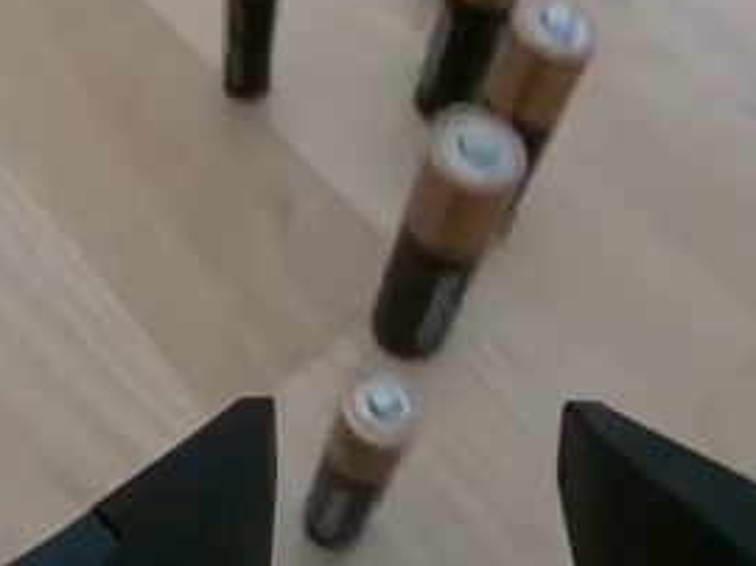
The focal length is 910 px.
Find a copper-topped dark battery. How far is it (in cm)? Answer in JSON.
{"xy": [474, 163], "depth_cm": 12.3}
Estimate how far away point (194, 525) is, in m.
0.072
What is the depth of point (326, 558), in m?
0.139
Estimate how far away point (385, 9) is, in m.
0.213
